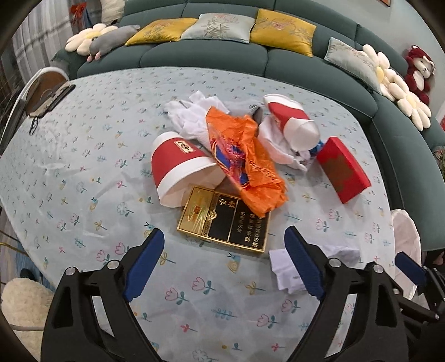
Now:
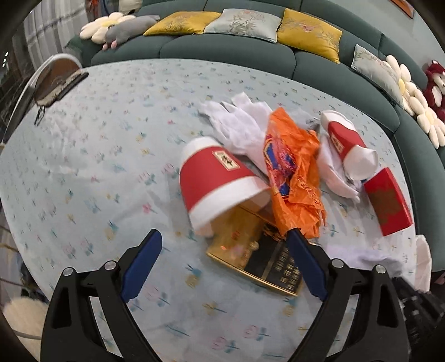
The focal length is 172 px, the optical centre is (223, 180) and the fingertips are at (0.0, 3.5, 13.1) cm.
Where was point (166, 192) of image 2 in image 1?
[135, 171]
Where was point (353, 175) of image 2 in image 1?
[293, 145]
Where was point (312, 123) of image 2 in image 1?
[253, 107]
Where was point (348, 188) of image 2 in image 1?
[286, 156]
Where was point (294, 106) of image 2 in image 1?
[248, 97]
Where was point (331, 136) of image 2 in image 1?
[273, 116]
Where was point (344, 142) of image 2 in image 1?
[281, 118]
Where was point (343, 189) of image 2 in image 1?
[282, 158]
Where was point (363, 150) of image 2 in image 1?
[298, 120]
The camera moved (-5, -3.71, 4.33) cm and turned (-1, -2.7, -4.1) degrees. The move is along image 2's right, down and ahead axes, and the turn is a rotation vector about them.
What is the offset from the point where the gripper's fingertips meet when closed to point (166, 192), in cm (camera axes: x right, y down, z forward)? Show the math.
Match in image 1: (135, 171)
Lens distortion: small
Corrected for the turn = (135, 171) rotated by (1, 2.7, 4.1) degrees = (146, 162)
Disparity in y = 162 − 192 = -30 px
Pixels from centre = 162 − 180 = -18 px
Depth = (focal length × move down − pixels from centre × move ahead) / disparity = (172 × (-3.71) − (-18) × 4.33) / (-30) = (-638.12 − (-77.94)) / (-30) = -560.18 / (-30) = 18.7 cm
Right of the camera ≈ -6.4 cm
Down from the camera ≈ 1.3 cm
Offset = (right, down, depth) − fingertips = (-6.4, 1.3, 18.7) − (0.0, 3.5, 13.1) = (-6.4, -2.2, 5.6) cm
Is that point where the fingertips would close? no
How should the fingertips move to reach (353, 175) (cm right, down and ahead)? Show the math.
Match in image 1: (293, 145)
Lens distortion: too large to triangulate
Estimated depth ≈ 16.9 cm
Right of the camera ≈ 16.3 cm
Down from the camera ≈ -0.7 cm
Offset = (right, down, depth) − fingertips = (16.3, -0.7, 16.9) − (0.0, 3.5, 13.1) = (16.3, -4.2, 3.8) cm
Is that point where the fingertips would close? no
